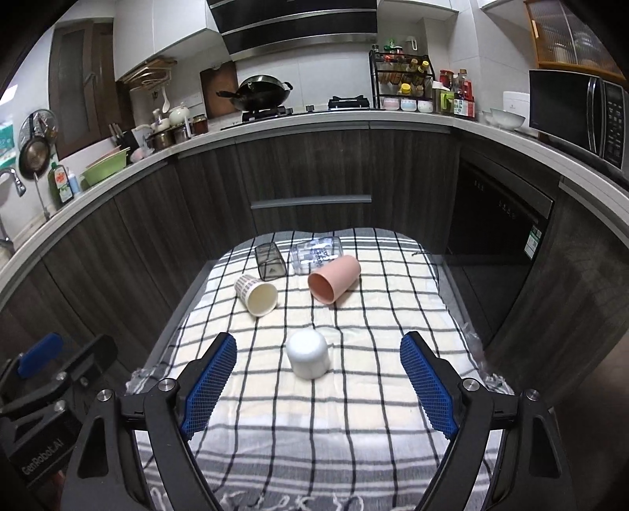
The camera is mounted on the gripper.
Point [179, 244] or the pink cup at [333, 279]: which one is nearer the camera? -> The pink cup at [333, 279].
How far back from the lens is point [445, 124]? A rough figure will do. -> 30 inches.
How far is the cloth at [354, 413] from where the picture was taken? A rough figure will do. -> 12 inches.
How far away does the white patterned cup at [256, 293] sit from the point where this was shot? A rough figure will do. -> 18 inches.
What depth would a depth sensor at the camera report for point [425, 215]? A rough figure will do. -> 42 inches.
